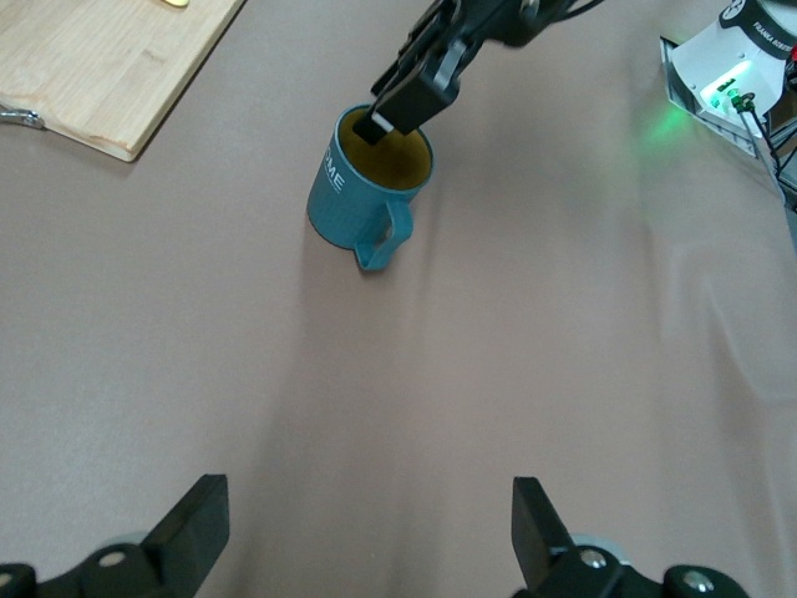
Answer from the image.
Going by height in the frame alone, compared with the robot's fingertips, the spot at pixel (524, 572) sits lower.
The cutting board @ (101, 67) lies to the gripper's left.
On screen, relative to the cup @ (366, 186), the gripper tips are lower.
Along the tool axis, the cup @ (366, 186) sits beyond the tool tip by 7.8 inches.
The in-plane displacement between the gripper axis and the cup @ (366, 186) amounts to 0.6 inches left and 5.1 inches up.
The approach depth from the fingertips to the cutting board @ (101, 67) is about 9.3 inches.
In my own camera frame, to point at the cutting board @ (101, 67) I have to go up.
